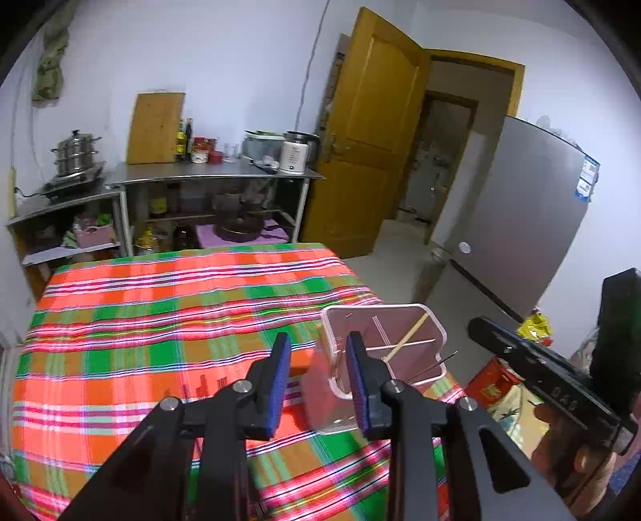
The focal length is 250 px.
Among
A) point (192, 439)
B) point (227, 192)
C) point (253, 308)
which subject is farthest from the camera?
point (227, 192)

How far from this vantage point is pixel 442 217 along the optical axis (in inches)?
104.42

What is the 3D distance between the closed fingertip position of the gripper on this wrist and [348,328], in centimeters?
16.6

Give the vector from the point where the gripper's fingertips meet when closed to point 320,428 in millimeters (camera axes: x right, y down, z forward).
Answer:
(5, 155, 135)

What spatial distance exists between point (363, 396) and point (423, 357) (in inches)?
9.86

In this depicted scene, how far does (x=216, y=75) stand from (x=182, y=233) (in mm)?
1030

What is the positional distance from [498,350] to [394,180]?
1.999 metres

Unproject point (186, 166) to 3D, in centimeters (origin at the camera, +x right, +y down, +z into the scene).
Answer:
(-70.0, -58.7, 109.7)

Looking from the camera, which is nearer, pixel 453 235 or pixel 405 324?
pixel 405 324

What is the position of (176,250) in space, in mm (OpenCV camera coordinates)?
(-920, -166, 1427)

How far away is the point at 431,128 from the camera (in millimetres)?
2772

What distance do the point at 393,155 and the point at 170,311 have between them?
1854mm

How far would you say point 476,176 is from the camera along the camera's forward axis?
2.133 meters

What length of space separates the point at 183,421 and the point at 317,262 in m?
0.556

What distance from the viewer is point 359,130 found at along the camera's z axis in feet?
4.575

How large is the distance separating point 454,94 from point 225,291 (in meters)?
3.261

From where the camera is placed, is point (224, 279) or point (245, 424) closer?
point (245, 424)

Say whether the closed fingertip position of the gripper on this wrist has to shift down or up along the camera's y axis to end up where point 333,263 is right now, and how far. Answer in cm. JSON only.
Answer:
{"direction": "up", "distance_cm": 6.4}

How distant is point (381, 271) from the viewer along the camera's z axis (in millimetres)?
2046

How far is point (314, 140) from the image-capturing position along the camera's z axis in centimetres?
120.5

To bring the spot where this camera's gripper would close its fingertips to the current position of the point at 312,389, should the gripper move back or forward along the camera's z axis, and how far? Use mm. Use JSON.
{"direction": "forward", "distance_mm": 152}

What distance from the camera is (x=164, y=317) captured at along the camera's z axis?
1.133 ft

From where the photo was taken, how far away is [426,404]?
0.066 meters

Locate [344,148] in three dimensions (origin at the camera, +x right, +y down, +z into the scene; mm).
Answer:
(179, -810, 1416)

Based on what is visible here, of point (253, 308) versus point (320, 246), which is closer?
point (253, 308)

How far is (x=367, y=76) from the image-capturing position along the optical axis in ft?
3.771

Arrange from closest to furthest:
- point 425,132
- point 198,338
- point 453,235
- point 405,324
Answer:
point 405,324 < point 198,338 < point 453,235 < point 425,132
